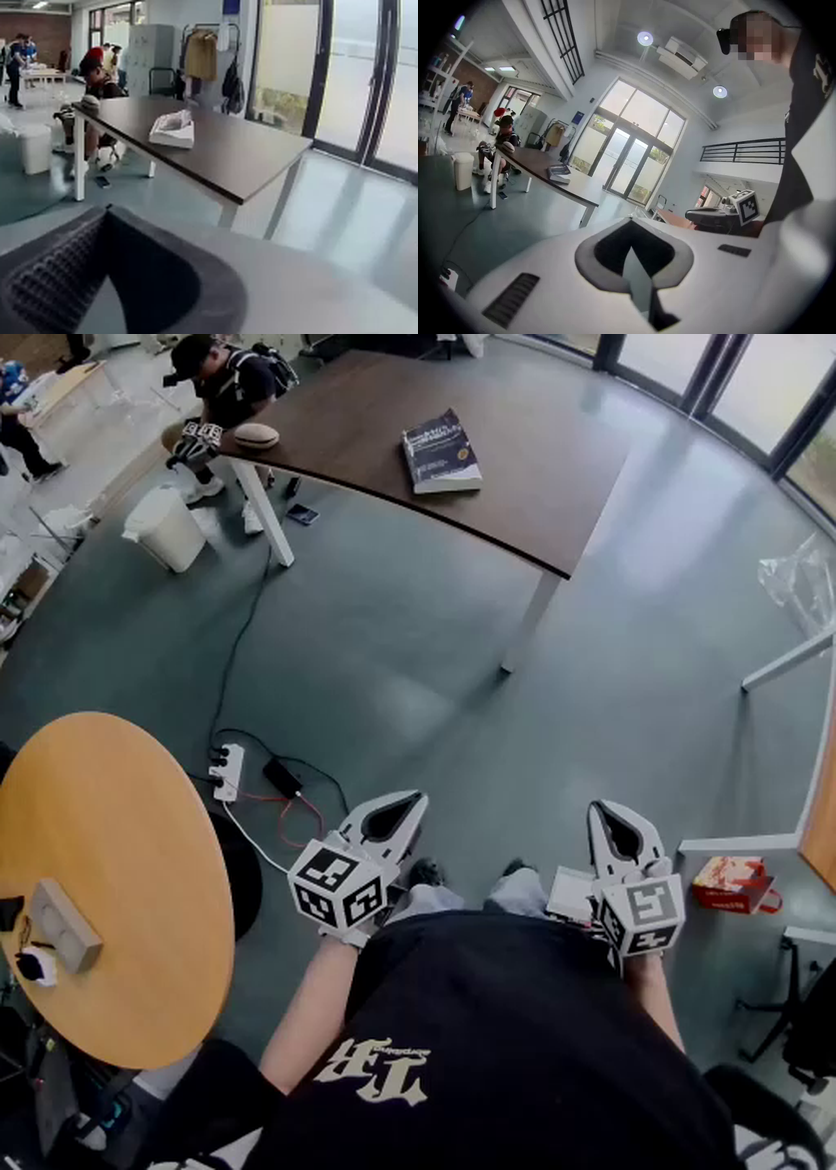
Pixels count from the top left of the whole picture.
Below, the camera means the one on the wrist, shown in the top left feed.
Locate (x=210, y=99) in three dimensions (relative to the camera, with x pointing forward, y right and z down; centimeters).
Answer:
(394.2, 6.0, -107.6)

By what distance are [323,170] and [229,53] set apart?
2.05 metres

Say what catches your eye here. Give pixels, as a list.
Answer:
- book [174, 127]

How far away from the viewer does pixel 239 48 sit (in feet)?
10.60

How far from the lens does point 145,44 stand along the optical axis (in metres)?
3.98

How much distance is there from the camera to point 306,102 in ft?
11.31

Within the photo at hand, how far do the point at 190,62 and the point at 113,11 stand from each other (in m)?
2.98

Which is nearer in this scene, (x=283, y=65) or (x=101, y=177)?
(x=101, y=177)

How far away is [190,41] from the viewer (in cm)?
335.7

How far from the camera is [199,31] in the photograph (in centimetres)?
335.0

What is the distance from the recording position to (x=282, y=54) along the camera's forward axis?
340.2cm

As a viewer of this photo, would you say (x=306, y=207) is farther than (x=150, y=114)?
Yes

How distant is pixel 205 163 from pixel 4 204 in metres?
1.55

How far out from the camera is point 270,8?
3.22 m

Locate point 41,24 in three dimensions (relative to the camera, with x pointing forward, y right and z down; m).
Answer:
(4.078, -3.858, -3.357)

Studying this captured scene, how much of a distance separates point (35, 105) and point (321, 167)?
5.07 metres

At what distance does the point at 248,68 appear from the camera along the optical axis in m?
3.59

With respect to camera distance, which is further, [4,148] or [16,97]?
[16,97]
